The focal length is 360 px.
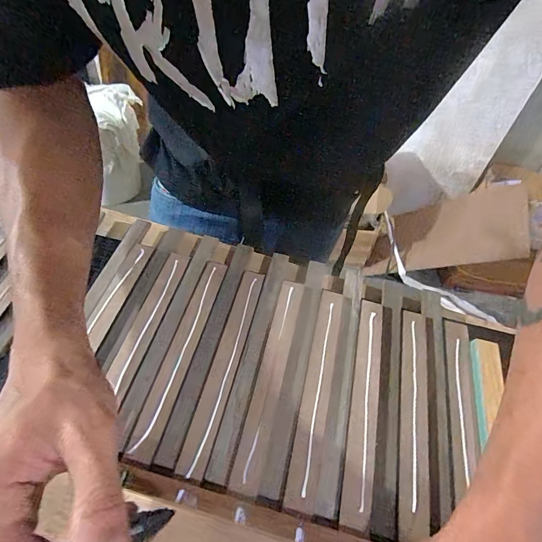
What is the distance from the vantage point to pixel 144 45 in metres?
0.224

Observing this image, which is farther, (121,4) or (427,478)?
(427,478)

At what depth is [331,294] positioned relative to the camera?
332 mm

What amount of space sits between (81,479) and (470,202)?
64.41 inches

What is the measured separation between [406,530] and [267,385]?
0.405 feet

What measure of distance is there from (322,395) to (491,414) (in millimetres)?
125

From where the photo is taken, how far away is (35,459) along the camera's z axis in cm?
15.8

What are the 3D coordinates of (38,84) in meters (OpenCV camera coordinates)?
(-0.177, -0.142, 0.270)

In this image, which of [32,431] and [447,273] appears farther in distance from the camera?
[447,273]

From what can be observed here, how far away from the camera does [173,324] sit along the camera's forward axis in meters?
0.302

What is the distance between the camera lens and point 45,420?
164 millimetres

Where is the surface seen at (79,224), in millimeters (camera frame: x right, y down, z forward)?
(-147, -36, 275)

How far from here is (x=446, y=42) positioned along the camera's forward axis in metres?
0.236

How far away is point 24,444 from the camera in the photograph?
0.156m

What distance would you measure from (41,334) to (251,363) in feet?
0.488

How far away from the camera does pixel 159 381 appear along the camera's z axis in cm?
27.1

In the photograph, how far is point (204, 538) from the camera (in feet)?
0.769

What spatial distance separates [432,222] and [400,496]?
4.700 ft

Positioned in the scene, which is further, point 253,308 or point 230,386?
point 253,308

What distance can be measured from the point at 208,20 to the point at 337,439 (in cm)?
28.0

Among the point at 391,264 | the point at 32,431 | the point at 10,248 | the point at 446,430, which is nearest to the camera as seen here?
the point at 32,431

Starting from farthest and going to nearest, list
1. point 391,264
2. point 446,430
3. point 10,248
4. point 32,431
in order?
point 391,264 → point 446,430 → point 10,248 → point 32,431

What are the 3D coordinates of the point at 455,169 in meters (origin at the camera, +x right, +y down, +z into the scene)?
(0.761, -0.421, 1.534)
